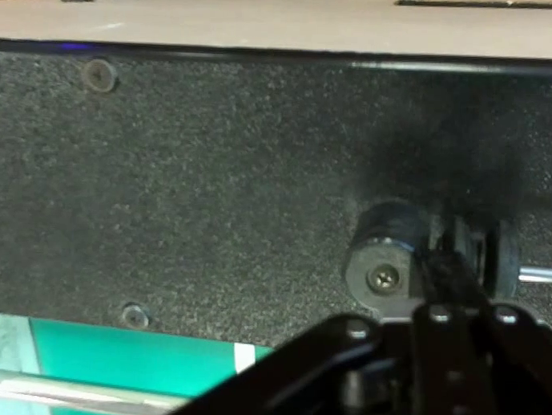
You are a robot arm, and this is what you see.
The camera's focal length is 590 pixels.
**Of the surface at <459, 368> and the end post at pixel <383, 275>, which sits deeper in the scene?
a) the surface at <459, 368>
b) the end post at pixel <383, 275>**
b

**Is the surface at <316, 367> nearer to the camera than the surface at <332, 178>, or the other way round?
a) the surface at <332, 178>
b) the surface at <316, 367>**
b

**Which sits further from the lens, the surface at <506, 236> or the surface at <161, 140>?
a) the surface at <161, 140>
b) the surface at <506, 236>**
a

